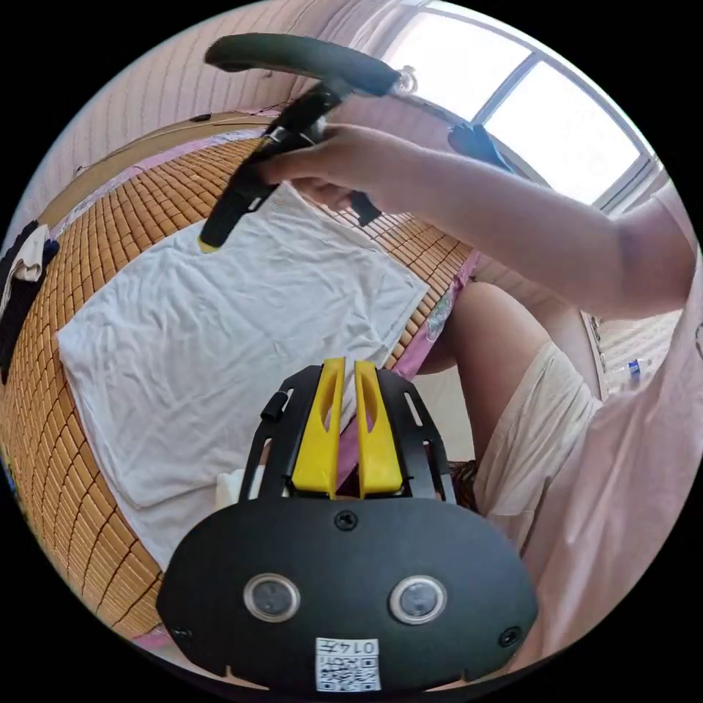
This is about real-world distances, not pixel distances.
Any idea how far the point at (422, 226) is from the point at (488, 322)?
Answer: 29 centimetres.
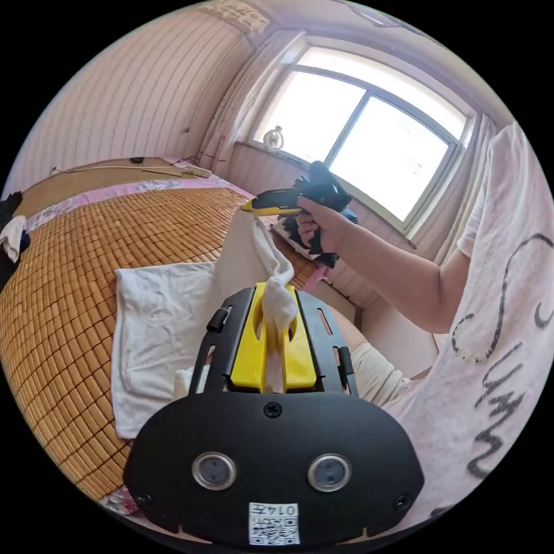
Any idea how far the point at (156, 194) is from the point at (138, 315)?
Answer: 67 centimetres.
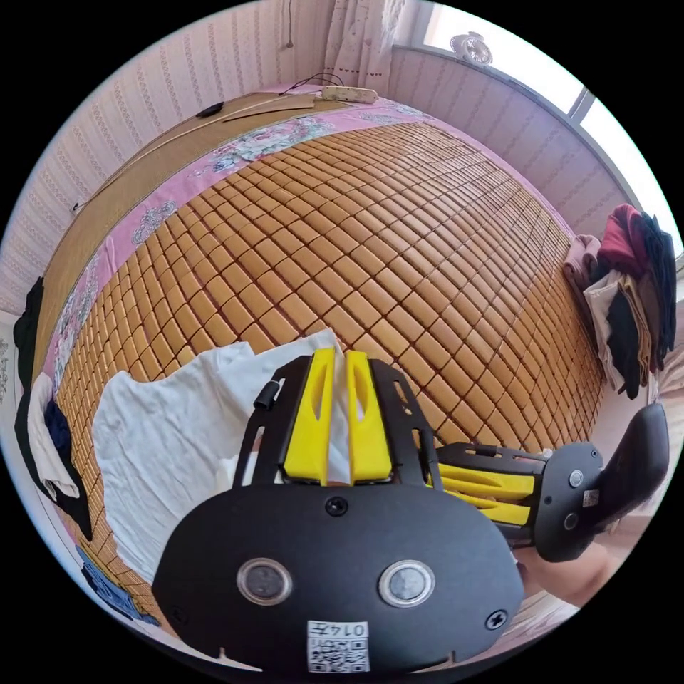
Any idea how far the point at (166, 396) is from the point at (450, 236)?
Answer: 36 centimetres.
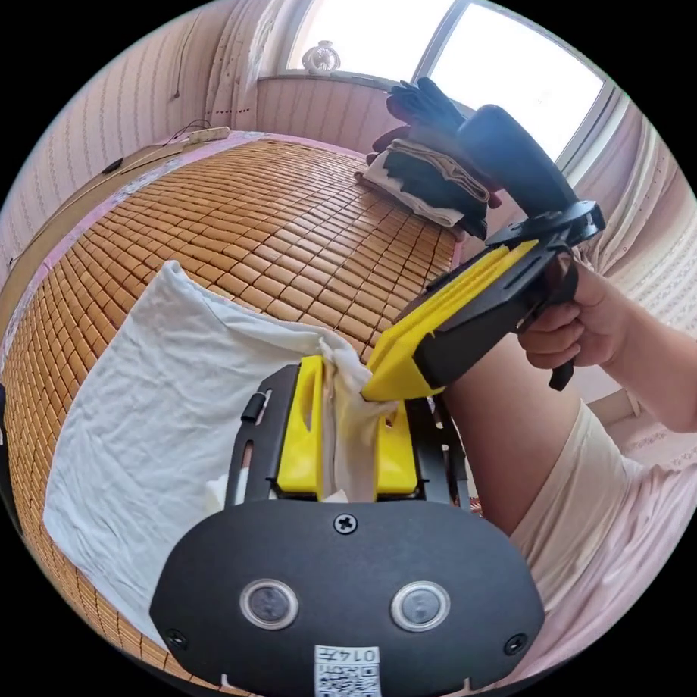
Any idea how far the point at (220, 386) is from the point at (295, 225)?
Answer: 28 centimetres.
